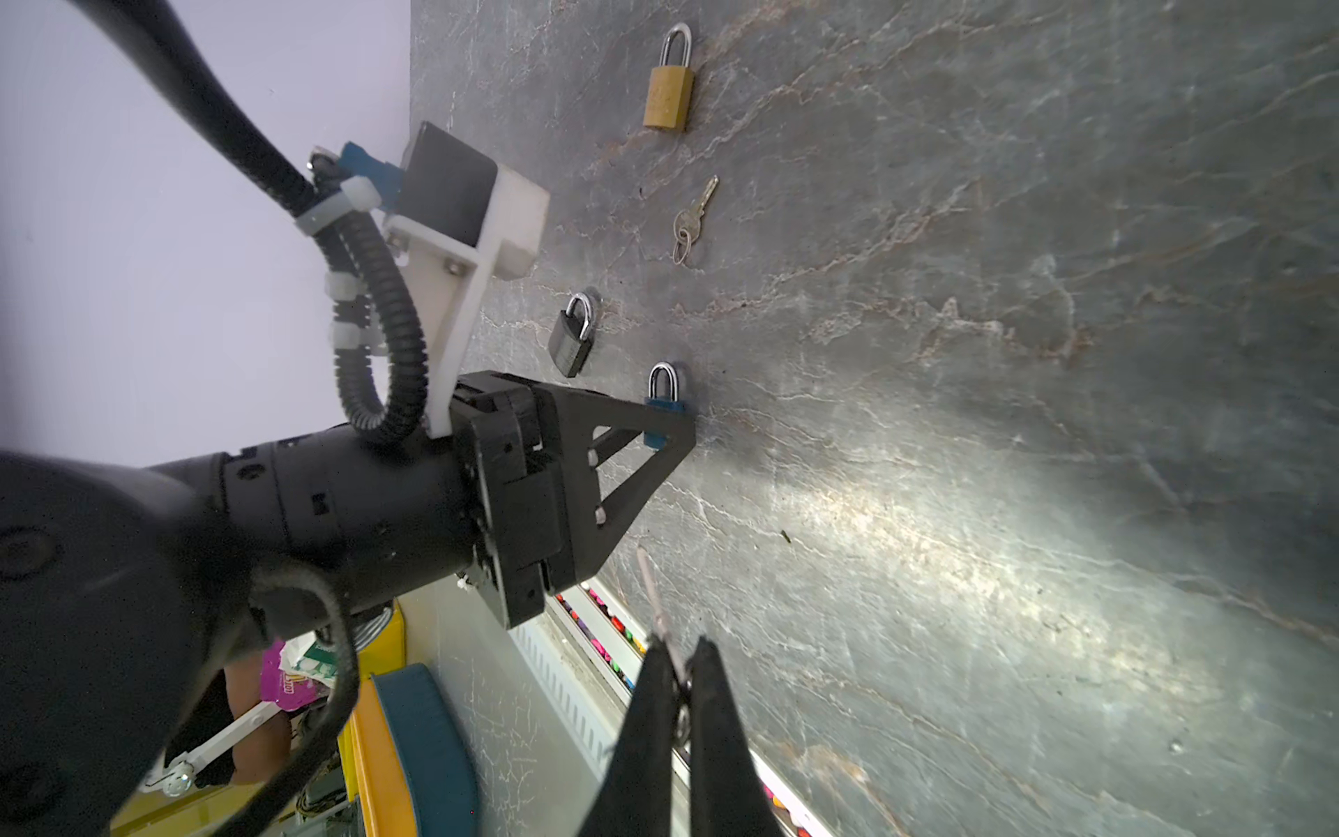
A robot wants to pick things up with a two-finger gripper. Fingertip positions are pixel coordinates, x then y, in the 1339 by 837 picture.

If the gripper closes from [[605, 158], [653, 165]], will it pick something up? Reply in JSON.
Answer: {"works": false, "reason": "misses"}

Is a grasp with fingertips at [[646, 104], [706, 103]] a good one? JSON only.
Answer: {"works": true}

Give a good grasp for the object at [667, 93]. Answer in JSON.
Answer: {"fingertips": [[657, 151], [694, 49]]}

